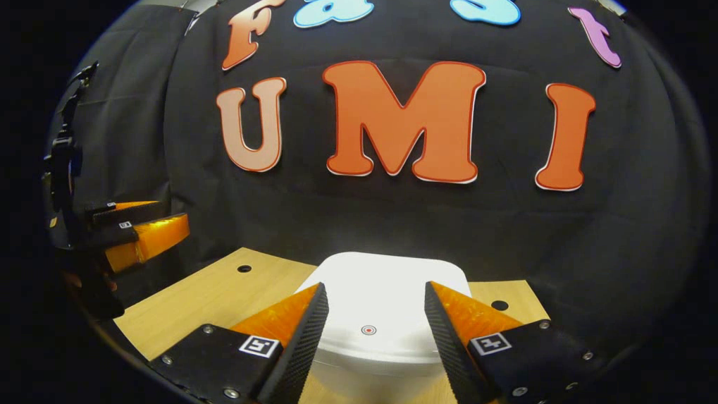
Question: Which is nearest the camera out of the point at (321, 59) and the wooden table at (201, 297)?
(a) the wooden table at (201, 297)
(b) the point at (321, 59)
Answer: (b) the point at (321, 59)

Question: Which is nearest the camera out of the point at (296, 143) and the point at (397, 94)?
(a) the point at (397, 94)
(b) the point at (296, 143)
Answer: (a) the point at (397, 94)

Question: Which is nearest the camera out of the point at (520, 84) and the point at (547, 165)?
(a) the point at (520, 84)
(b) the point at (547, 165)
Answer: (a) the point at (520, 84)

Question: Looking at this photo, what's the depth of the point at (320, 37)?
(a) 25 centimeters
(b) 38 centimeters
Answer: (b) 38 centimeters

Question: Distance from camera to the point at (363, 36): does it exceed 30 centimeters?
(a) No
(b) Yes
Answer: (b) Yes

